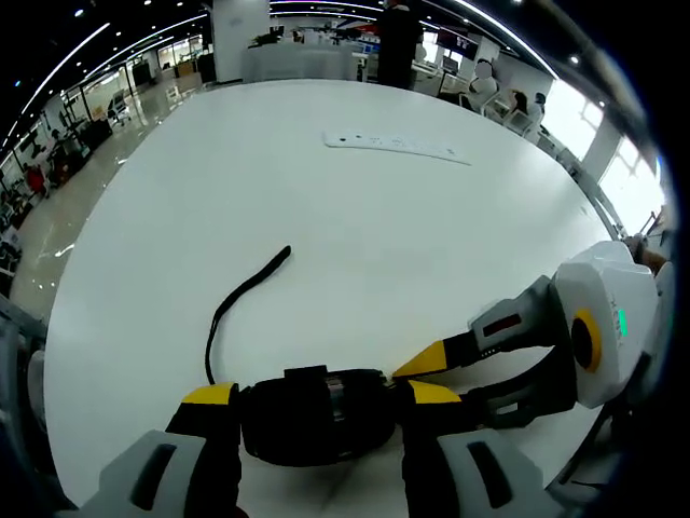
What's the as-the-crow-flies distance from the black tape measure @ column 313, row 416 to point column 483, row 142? 0.729 metres
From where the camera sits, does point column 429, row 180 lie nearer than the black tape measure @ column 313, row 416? no
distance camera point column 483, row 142 0.467 metres
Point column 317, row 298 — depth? 0.197 metres
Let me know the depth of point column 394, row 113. 0.450 metres
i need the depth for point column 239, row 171 0.280 metres
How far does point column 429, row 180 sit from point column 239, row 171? 0.279 metres
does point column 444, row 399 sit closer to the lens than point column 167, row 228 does yes
